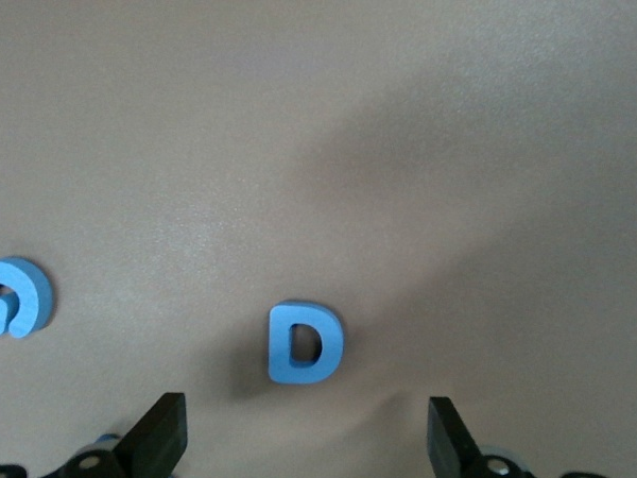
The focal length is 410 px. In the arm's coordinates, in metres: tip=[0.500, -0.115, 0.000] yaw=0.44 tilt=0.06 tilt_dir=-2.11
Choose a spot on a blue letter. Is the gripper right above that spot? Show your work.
Blue letter: pixel (289, 313)
Spot straight below the gripper: (309, 407)
Offset right in the image ≈ -0.005 m
Offset up in the image ≈ 0.042 m
Image right, in the arm's axes = (cos(yaw), sin(yaw)) = (cos(0.44), sin(0.44)) = (0.905, 0.426)
Image up, in the arm's axes = (-sin(yaw), cos(yaw)) = (-0.426, 0.905)
Move = offset right × image right + offset up × image up = -0.005 × (0.905, 0.426) + 0.042 × (-0.426, 0.905) = (-0.022, 0.036) m
Target = tip + move = (0.500, -0.115) + (-0.022, 0.036) = (0.478, -0.079) m
Distance to move = √((-0.022)² + 0.036²) = 0.042 m
Lined up (within 0.02 m)? 0.042 ≥ 0.02, so no
